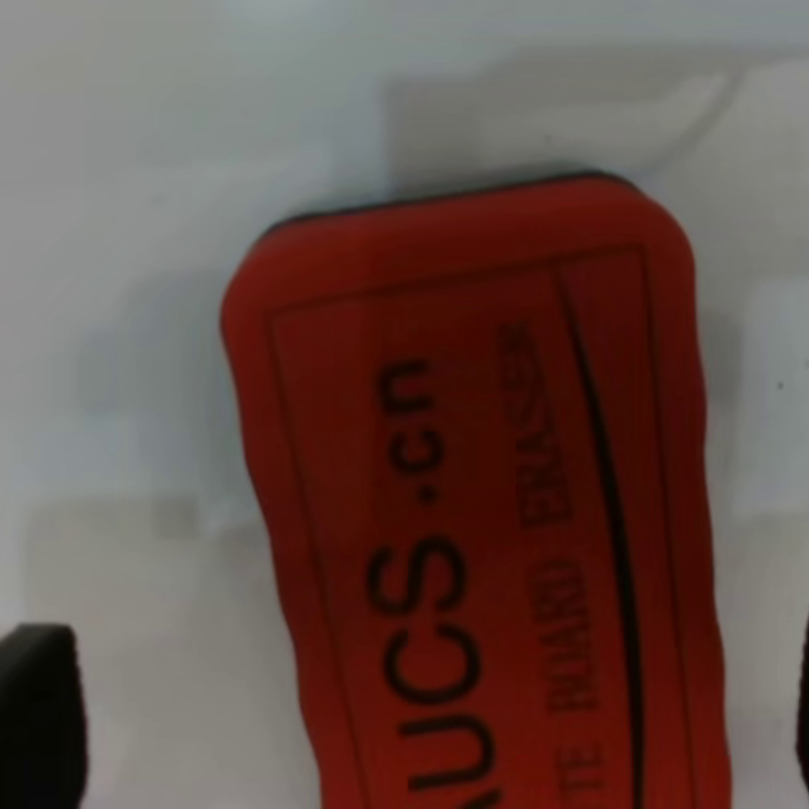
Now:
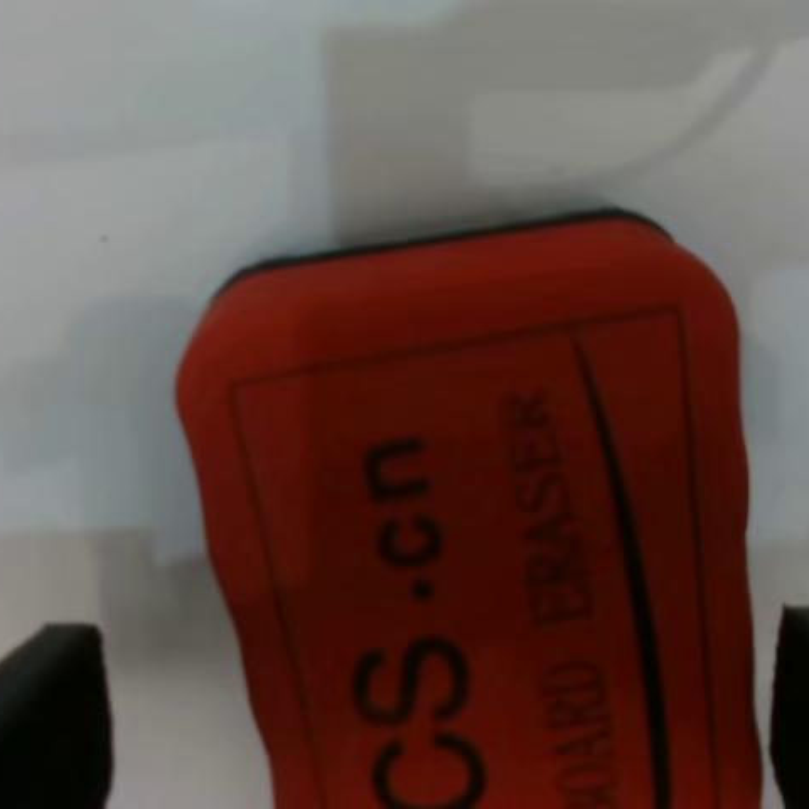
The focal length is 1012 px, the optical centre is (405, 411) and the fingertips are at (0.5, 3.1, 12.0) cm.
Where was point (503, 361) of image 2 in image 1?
[495, 297]
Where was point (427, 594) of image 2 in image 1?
[431, 498]
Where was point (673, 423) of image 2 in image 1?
[639, 352]
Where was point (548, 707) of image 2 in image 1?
[534, 601]
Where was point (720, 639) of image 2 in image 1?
[680, 542]
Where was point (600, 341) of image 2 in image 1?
[577, 276]
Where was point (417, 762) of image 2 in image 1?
[421, 650]
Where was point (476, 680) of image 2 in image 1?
[472, 576]
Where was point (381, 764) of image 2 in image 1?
[391, 651]
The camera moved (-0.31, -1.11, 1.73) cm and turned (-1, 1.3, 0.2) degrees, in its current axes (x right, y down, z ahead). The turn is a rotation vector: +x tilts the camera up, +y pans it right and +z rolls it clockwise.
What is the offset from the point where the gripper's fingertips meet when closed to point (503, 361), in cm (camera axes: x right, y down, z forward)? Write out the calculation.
Same point in image 1: (495, 297)
Lens distortion: small
With the camera's turn undone = (495, 297) rotated by (1, -1.3, -0.2) degrees = (472, 279)
Shift in y = 279 − 361 = -82 px
Pixels from centre = 279 − 411 = -132 px
Depth = (focal length × move down − pixels from centre × move ahead) ÷ shift = (1012 × (-1.11) − (-132) × 1.73) ÷ (-82) = (-1123.32 − (-228.36)) ÷ (-82) = -894.96 ÷ (-82) = 10.9 cm
Right of the camera = (x − centre x) × depth ÷ focal length = (503 − 405) × 10.9 ÷ 1012 = 1.1 cm
Down from the camera = (y − centre y) × depth ÷ focal length = (361 − 411) × 10.9 ÷ 1012 = -0.5 cm
From the fingertips = (right, down, depth) − fingertips = (1.1, -0.5, 10.9) − (0.5, 3.1, 12.0) = (0.6, -3.6, -1.1) cm
Between the fingers? no
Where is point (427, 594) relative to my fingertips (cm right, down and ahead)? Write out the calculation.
Same point in image 1: (431, 498)
Lens distortion: small
With the camera's turn undone = (431, 498) rotated by (1, -1.3, -0.2) degrees = (408, 480)
Shift in y = 480 − 594 = -114 px
Pixels from centre = 480 − 411 = 69 px
Depth = (focal length × move down − pixels from centre × move ahead) ÷ shift = (1012 × (-1.11) − 69 × 1.73) ÷ (-114) = (-1123.32 − 119.37) ÷ (-114) = -1242.69 ÷ (-114) = 10.9 cm
Right of the camera = (x − centre x) × depth ÷ focal length = (427 − 405) × 10.9 ÷ 1012 = 0.2 cm
Down from the camera = (y − centre y) × depth ÷ focal length = (594 − 411) × 10.9 ÷ 1012 = 2.0 cm
From the fingertips = (right, down, depth) − fingertips = (0.2, 2.0, 10.9) − (0.5, 3.1, 12.0) = (-0.3, -1.1, -1.1) cm
Between the fingers? maybe
